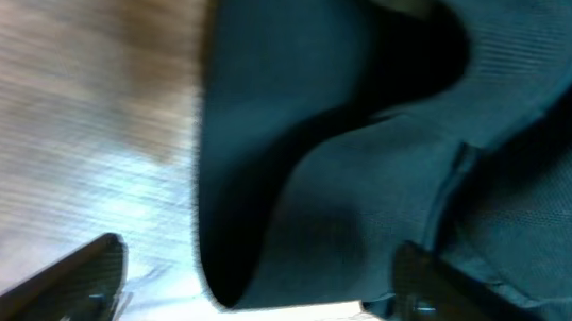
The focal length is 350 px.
| end effector to the fabric at pixel (369, 108) axial (m) | 0.031 |
| the fabric at pixel (369, 108) side relative to gripper (left/right) | right |
